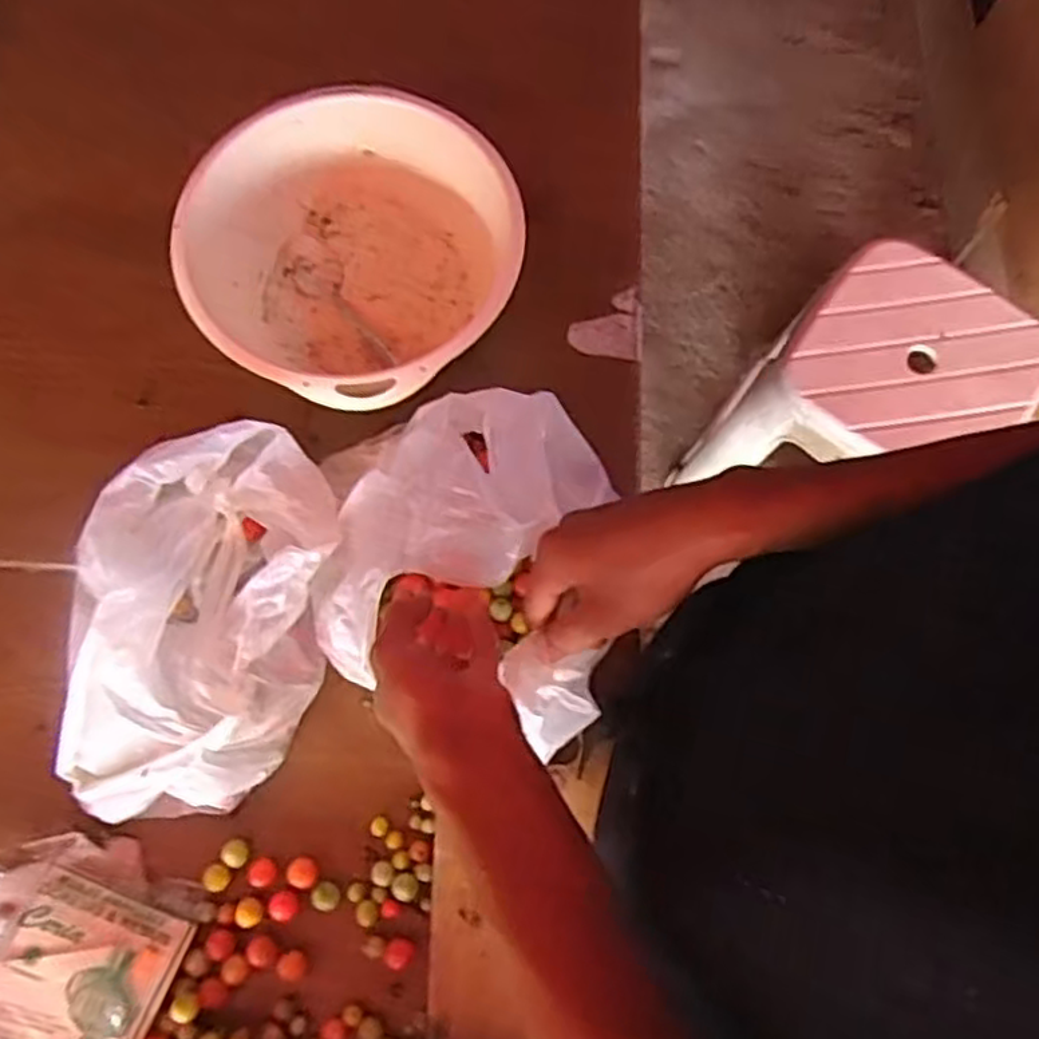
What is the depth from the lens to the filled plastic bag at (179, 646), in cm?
56.8
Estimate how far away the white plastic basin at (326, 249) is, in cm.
66.4
